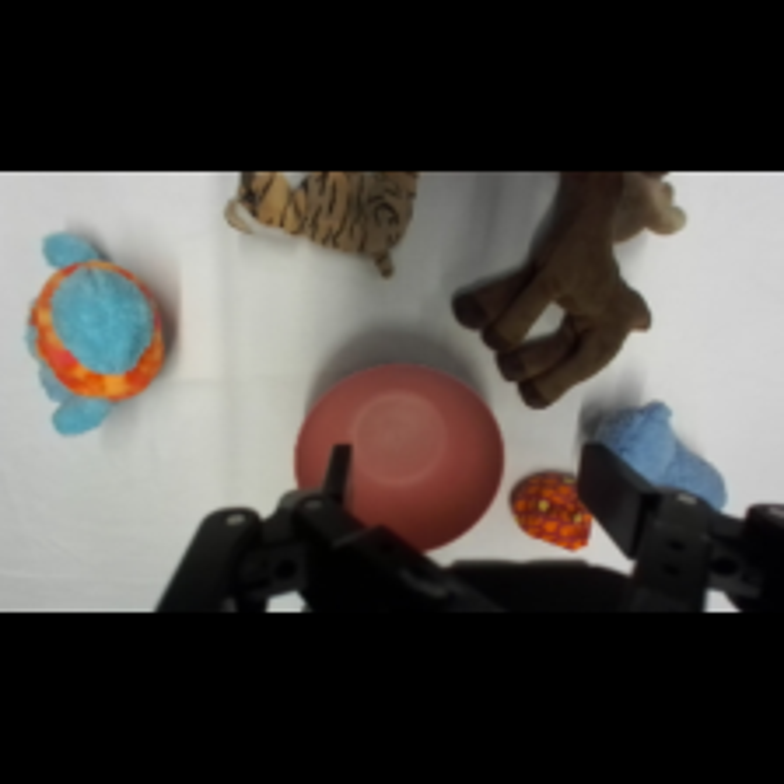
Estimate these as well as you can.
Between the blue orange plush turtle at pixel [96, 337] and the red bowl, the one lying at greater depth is the red bowl.
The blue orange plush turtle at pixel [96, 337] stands 89 mm high.
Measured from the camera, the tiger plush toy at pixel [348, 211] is 301 mm away.
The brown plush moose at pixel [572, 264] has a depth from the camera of 318 mm.
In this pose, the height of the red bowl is 56 mm.
